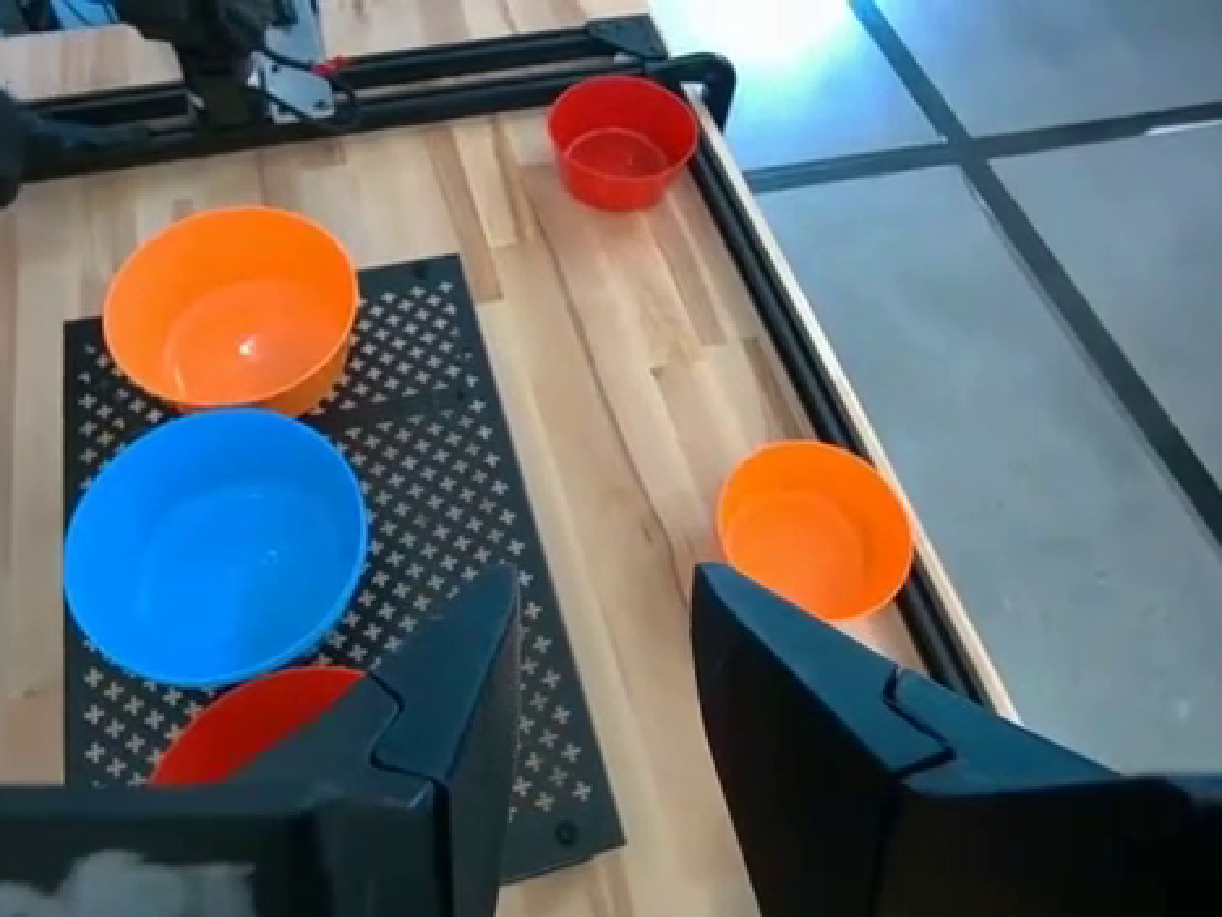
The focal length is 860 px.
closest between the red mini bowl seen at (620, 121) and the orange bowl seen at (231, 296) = The orange bowl
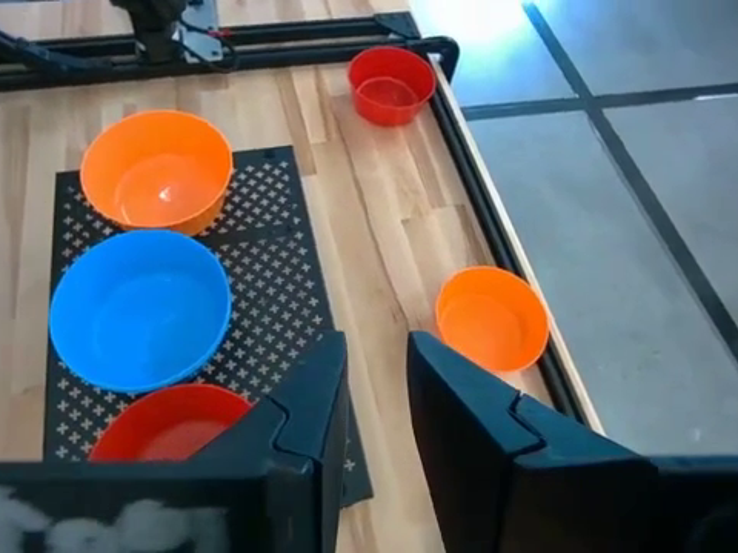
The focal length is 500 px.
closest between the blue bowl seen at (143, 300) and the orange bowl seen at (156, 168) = The blue bowl
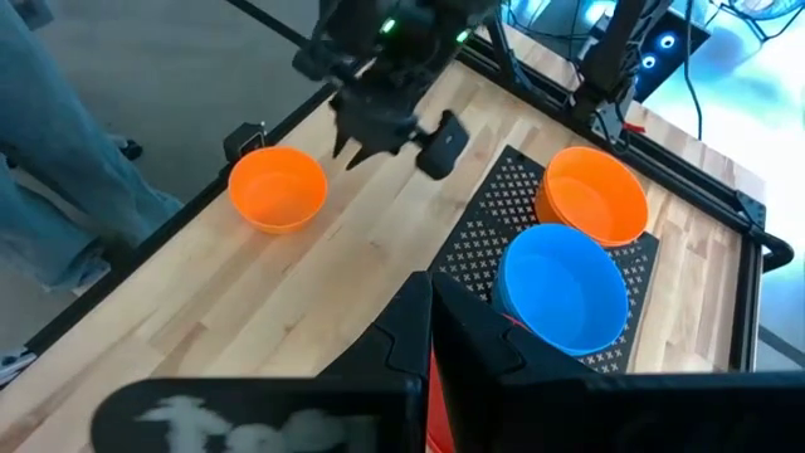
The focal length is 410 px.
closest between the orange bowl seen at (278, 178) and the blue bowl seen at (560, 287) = The blue bowl
